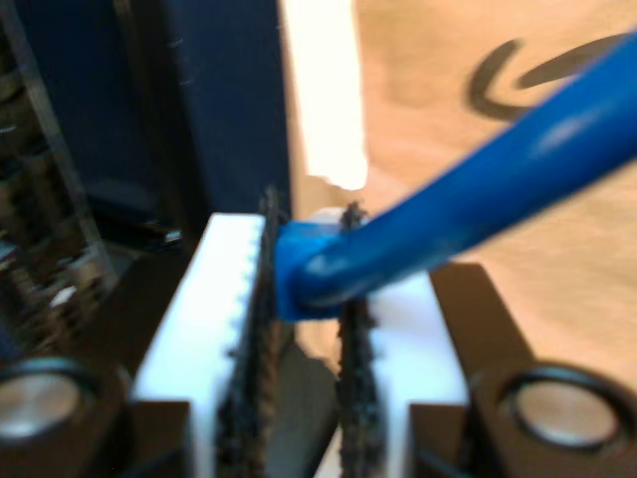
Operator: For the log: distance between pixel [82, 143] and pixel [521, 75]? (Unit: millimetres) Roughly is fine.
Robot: 443mm
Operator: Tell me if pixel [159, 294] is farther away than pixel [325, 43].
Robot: no
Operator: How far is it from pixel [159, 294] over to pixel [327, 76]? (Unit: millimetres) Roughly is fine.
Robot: 342mm
